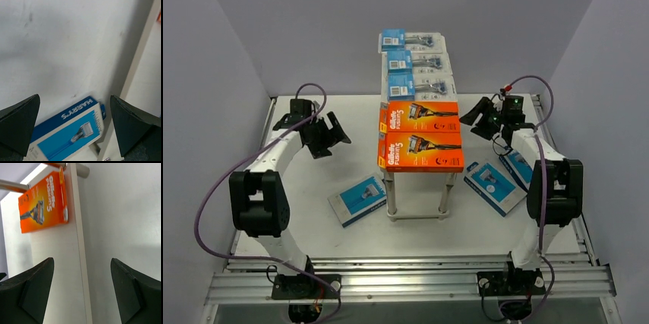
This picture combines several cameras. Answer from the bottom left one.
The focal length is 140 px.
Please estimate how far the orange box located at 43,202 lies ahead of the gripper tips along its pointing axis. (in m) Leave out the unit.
0.158
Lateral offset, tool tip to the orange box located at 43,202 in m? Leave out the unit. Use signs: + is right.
-0.077
